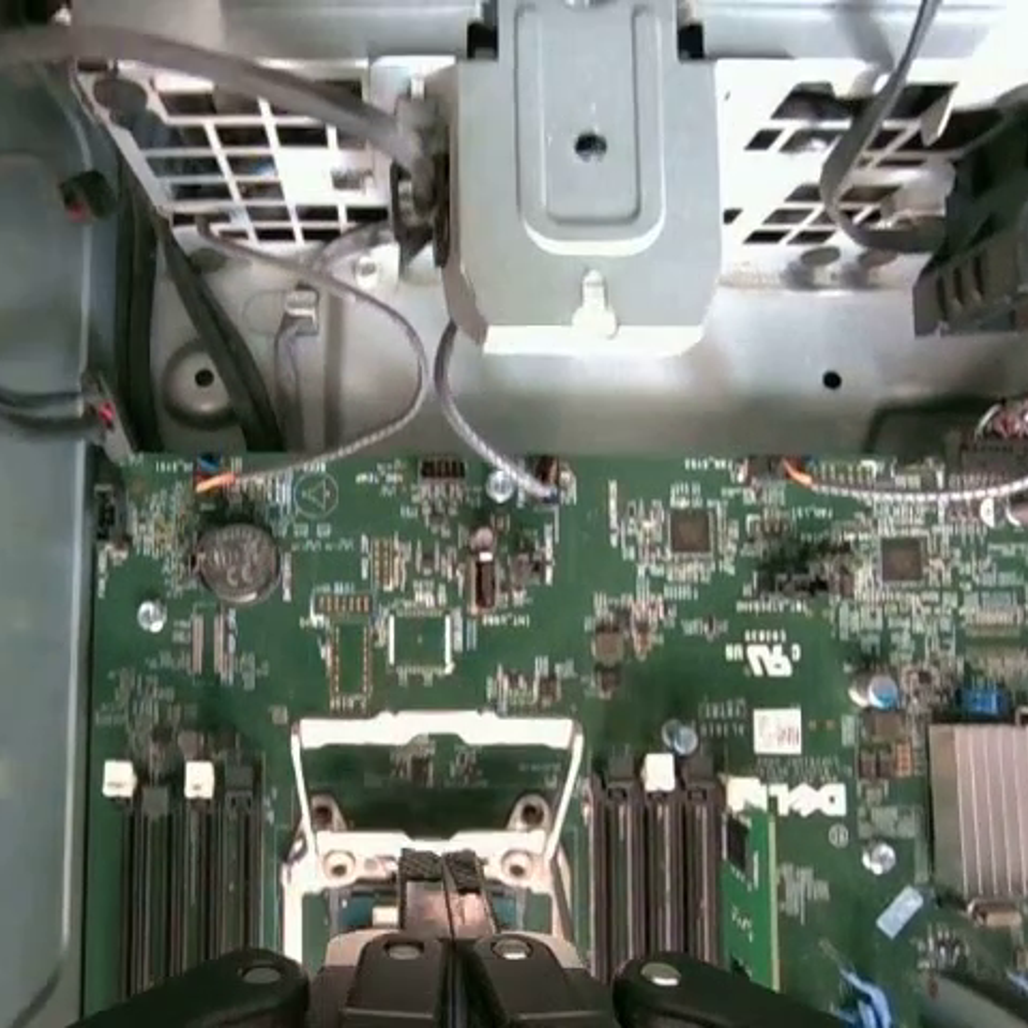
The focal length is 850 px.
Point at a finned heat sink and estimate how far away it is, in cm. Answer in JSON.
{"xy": [999, 804], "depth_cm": 21.4}
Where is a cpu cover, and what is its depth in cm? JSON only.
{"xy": [435, 737], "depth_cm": 22.6}
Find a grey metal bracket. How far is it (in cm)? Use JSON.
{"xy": [583, 170], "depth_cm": 15.4}
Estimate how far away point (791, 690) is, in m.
0.227
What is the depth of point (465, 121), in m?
0.156
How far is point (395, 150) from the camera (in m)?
0.158
